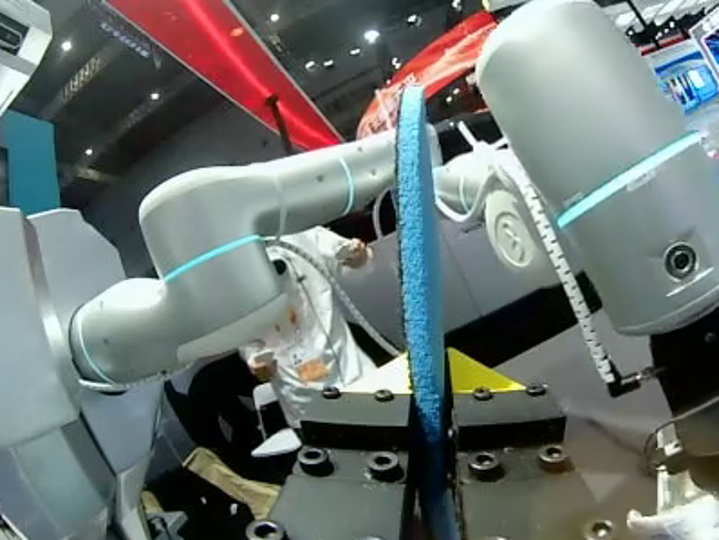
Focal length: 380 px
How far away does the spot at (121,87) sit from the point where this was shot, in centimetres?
Roughly 481.7 cm.

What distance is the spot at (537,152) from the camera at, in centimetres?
I'd estimate 16.9 cm.

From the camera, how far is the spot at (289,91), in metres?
I'd say 6.078 m.

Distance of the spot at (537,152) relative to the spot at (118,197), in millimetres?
I'd say 7904 mm.

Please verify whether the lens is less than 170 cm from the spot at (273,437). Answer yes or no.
No

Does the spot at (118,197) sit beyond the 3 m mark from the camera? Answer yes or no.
Yes

